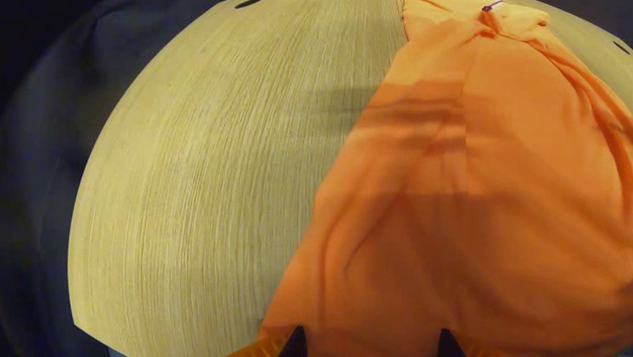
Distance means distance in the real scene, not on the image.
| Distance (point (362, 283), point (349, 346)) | 4.7 cm |
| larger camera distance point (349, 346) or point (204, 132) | point (204, 132) |
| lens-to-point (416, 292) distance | 13.3 cm |
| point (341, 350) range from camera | 12.7 cm |
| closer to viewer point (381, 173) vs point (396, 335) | point (396, 335) |
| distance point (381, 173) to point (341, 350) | 13.2 cm |
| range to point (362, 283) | 14.3 cm |
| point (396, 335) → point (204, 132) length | 24.5 cm |
